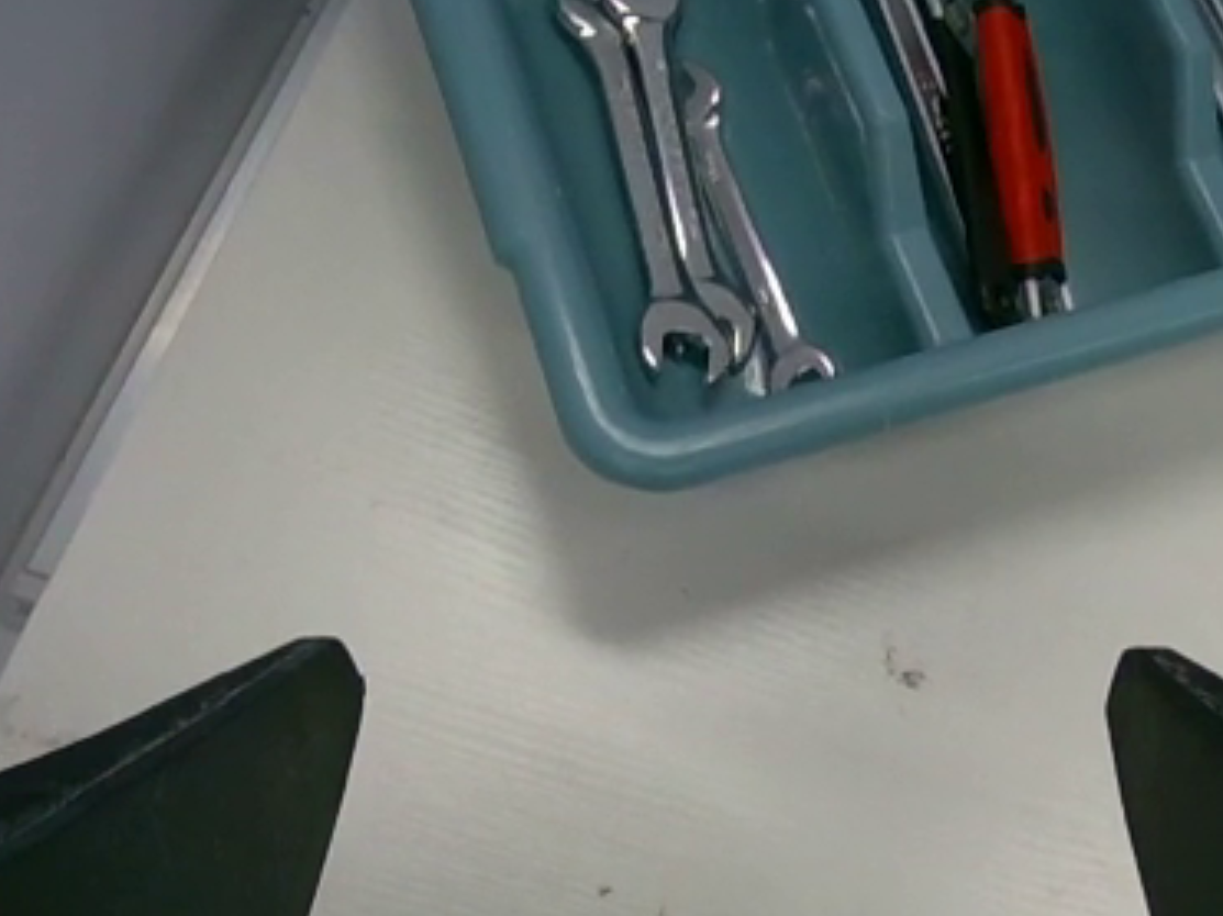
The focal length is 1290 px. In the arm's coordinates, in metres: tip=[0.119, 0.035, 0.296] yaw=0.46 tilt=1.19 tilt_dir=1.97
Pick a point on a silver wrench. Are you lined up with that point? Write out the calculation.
Silver wrench: at (644, 14)
Going straight down, the gripper lands at: (634, 833)
Offset right in the picture: about -0.010 m
Offset up in the picture: about 0.303 m
Picture right, in the arm's axes = (cos(yaw), sin(yaw)) = (cos(0.46), sin(0.46)) = (0.896, 0.444)
Picture up, in the arm's axes = (-sin(yaw), cos(yaw)) = (-0.444, 0.896)
Move = offset right * picture right + offset up * picture up = -0.010 * (0.896, 0.444) + 0.303 * (-0.444, 0.896) = (-0.143, 0.267) m
Target = tip + move = (0.119, 0.035) + (-0.143, 0.267) = (-0.024, 0.302) m
Distance to move = sqrt((-0.143)^2 + 0.267^2) = 0.303 m
Lined up (within 0.02 m)? 0.303 >= 0.02, so no
